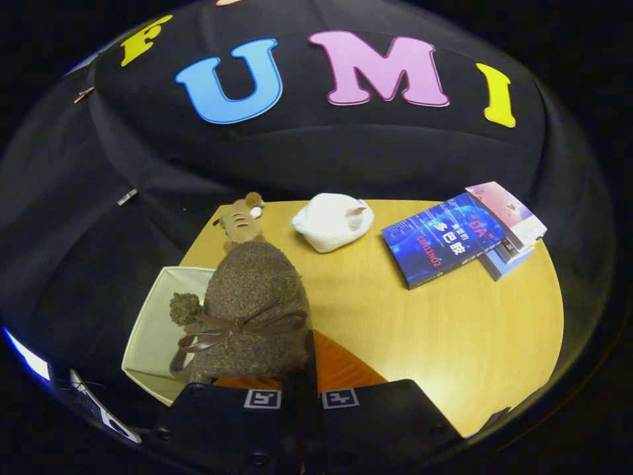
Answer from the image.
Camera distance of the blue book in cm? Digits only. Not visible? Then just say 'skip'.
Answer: 42.1
